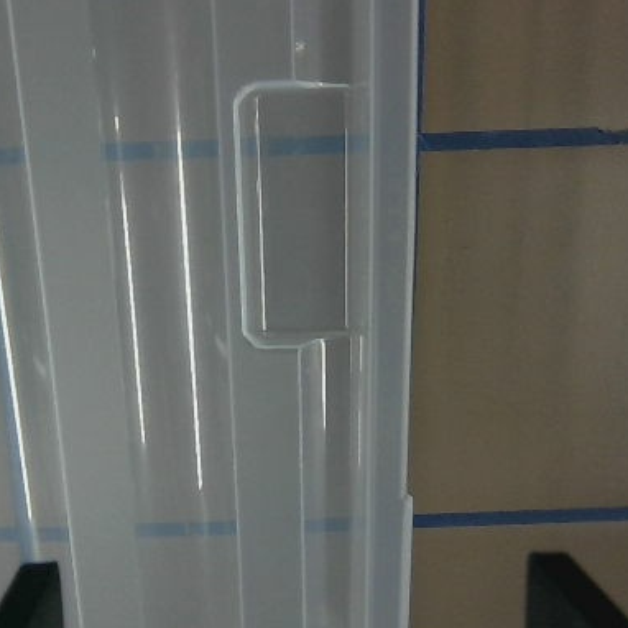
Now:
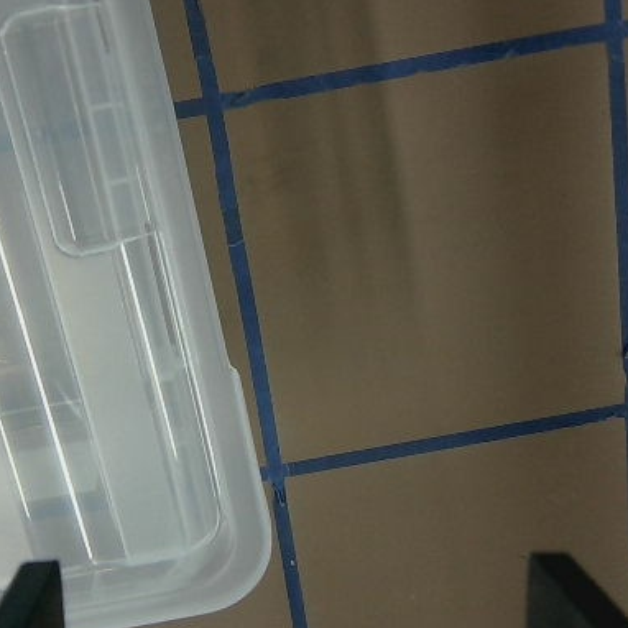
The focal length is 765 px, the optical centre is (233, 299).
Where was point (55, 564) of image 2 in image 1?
on the gripper
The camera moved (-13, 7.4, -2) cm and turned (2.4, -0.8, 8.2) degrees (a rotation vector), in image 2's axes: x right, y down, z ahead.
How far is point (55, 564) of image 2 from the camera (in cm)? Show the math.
In image 1: it moves with the camera, so can't triangulate
Depth by eye ≈ 14.5 cm
